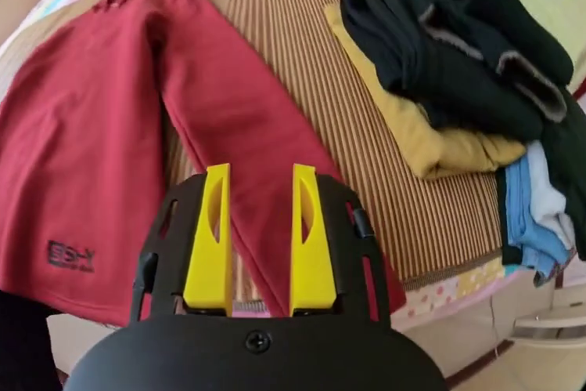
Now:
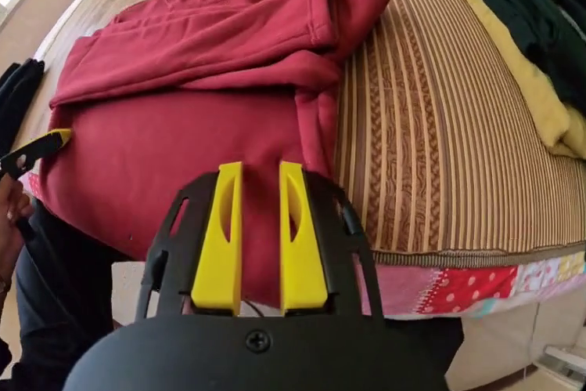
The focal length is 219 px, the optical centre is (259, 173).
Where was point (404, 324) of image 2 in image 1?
hidden
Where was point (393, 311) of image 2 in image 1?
hidden
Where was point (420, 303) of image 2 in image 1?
hidden
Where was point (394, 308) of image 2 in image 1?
hidden
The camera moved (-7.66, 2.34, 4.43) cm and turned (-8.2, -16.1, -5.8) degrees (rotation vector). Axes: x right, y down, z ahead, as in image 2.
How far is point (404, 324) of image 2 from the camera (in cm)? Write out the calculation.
Match in image 1: hidden, so can't triangulate
Depth by eye ~ 13.6 cm
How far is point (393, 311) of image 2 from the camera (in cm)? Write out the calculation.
Match in image 1: hidden, so can't triangulate
Depth by eye ~ 12.7 cm
